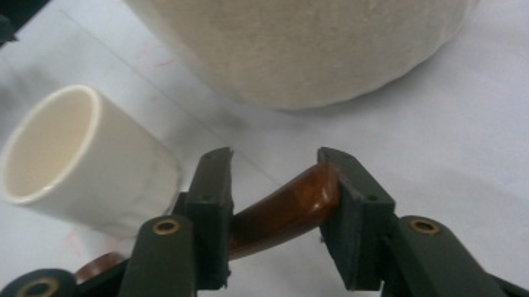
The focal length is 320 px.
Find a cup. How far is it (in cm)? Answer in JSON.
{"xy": [88, 170], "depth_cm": 13.7}
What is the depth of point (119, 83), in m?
0.27
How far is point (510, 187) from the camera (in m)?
0.12
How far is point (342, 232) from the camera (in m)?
0.08
